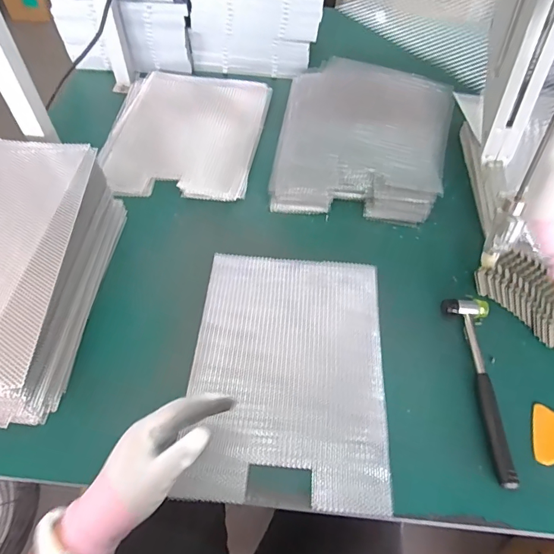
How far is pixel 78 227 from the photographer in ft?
1.80

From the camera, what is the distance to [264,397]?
512 millimetres

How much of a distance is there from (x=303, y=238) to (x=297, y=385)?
24.2 cm

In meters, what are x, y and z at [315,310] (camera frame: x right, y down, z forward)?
(0.055, 0.048, 0.580)

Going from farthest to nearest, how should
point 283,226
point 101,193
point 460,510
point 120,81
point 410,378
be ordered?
1. point 120,81
2. point 283,226
3. point 101,193
4. point 410,378
5. point 460,510

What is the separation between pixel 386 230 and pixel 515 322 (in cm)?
23.4

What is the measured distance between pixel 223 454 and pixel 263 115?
62.9 centimetres

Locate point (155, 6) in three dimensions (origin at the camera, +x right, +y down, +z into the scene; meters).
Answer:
(-0.232, -0.516, 0.773)

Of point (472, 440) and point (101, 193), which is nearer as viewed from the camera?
point (472, 440)

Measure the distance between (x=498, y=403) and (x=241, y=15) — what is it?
2.656 ft

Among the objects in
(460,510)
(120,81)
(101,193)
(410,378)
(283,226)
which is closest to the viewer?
(460,510)

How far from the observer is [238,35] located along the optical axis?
0.83 metres

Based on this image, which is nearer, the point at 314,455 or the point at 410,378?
the point at 314,455

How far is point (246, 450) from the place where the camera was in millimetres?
476

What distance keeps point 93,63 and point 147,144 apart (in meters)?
0.28

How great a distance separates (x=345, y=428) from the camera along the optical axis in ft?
1.63

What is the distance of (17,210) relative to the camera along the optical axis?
484mm

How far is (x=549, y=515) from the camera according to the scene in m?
0.44

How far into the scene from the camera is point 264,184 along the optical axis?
0.73 metres

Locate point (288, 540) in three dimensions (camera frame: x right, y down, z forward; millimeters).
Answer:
(17, 394, 607)

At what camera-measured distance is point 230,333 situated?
0.55 metres

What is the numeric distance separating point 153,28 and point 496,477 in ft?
3.06

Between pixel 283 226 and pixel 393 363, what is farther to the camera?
pixel 283 226
